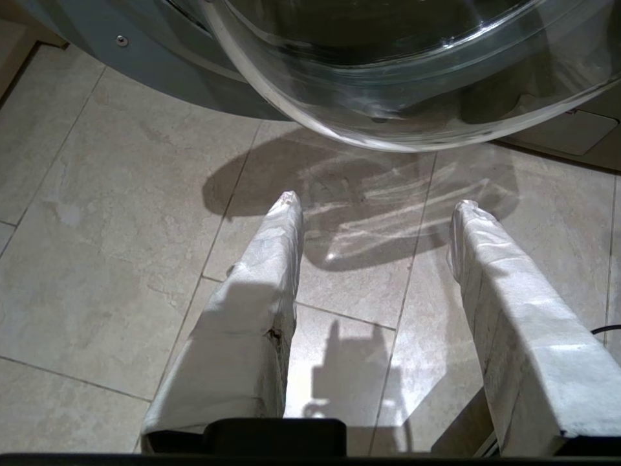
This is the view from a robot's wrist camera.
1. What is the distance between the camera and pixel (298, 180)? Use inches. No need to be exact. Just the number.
30
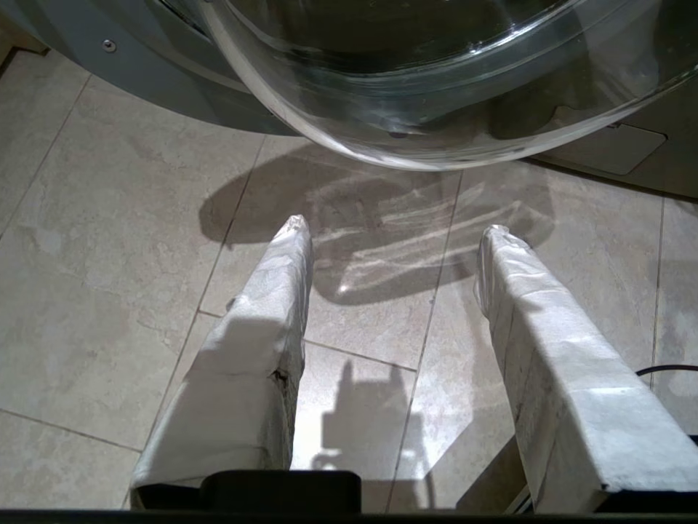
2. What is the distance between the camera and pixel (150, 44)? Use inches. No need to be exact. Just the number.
11
